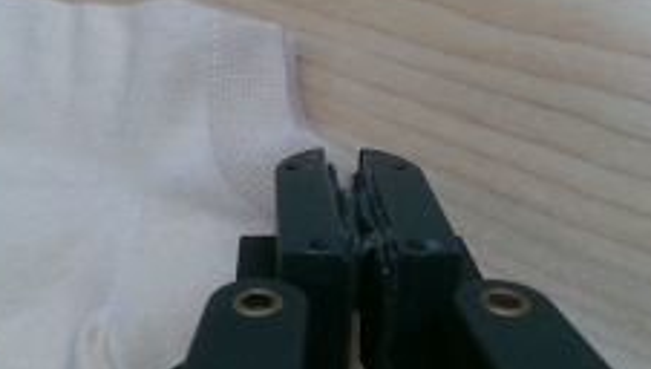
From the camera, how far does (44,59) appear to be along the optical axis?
0.457 ft

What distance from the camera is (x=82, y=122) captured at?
0.128 metres

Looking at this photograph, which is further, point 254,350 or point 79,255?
point 79,255

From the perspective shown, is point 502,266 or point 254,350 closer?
point 254,350

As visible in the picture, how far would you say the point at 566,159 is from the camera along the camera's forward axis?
128mm

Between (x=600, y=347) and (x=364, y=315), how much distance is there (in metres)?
0.048

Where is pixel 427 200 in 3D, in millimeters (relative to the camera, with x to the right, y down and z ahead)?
(14, 2, 87)

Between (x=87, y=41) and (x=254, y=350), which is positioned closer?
(x=254, y=350)

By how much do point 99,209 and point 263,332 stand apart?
61 mm

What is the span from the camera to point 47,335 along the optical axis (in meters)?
0.096

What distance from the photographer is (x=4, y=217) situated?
0.378 feet

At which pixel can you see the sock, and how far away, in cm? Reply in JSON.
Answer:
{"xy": [44, 157], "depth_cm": 12.8}

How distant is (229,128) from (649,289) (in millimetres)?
79

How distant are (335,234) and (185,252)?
0.105ft

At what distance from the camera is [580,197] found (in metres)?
0.123

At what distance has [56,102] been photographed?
132mm

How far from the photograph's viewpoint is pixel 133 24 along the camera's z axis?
0.454ft

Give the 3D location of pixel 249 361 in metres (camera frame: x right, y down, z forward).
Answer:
(-0.007, 0.017, 0.061)
